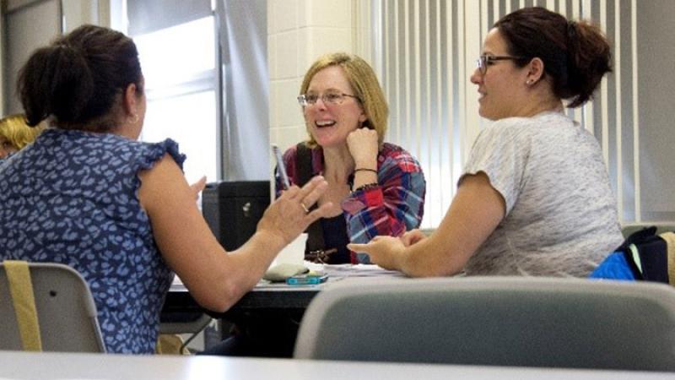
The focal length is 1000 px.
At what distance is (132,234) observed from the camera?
1923mm

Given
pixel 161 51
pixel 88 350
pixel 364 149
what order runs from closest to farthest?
1. pixel 88 350
2. pixel 364 149
3. pixel 161 51

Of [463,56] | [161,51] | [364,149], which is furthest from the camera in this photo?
[161,51]

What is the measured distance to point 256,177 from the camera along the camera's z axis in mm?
5875

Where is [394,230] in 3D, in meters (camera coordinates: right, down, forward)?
(0.16, 0.12, 2.87)

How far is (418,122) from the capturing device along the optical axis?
4711 millimetres

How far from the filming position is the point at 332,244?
294 cm

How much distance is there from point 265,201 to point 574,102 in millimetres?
2801

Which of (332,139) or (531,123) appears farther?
(332,139)

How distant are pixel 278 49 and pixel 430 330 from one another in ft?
13.8

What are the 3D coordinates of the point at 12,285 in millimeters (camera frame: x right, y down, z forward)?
(-567, 166, 1742)

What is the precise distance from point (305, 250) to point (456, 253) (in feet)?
1.96

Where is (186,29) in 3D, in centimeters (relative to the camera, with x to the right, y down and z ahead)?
(-102, -109, 677)

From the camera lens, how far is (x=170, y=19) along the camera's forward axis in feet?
22.7

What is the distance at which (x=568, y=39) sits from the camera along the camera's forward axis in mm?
2254

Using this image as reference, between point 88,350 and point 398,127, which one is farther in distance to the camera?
point 398,127

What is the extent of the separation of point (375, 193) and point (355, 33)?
2375mm

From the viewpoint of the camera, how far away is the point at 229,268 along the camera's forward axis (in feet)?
6.45

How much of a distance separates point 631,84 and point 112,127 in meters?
2.28

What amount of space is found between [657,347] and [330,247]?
1977mm

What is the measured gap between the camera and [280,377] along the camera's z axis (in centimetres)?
66

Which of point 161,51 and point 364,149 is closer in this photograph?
point 364,149

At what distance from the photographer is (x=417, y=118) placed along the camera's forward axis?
4719 millimetres
